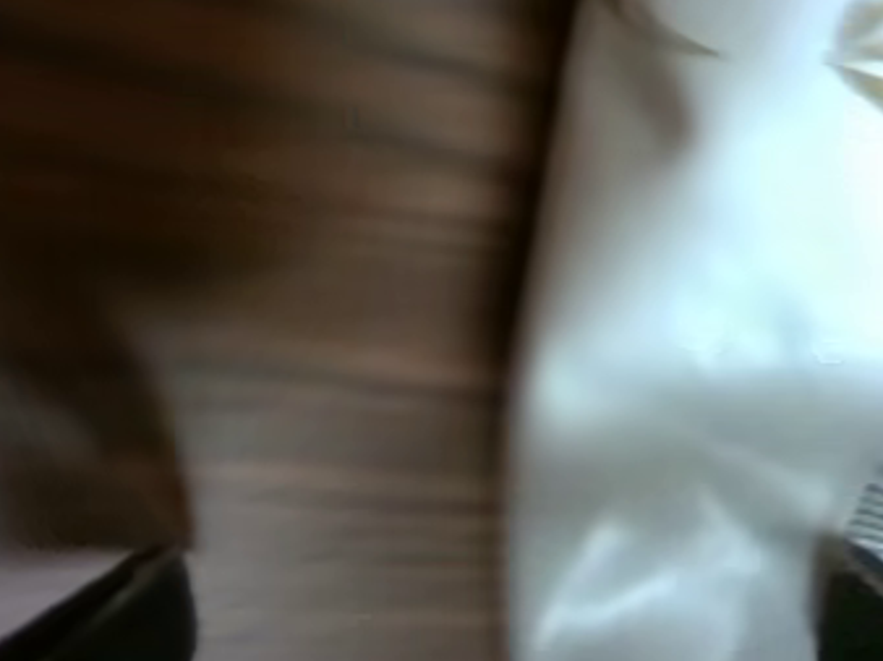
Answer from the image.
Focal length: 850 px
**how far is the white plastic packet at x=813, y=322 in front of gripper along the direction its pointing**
2.5 centimeters

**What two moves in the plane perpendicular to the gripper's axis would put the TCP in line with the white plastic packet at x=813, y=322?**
right by 4.0 centimeters, up by 2.1 centimeters

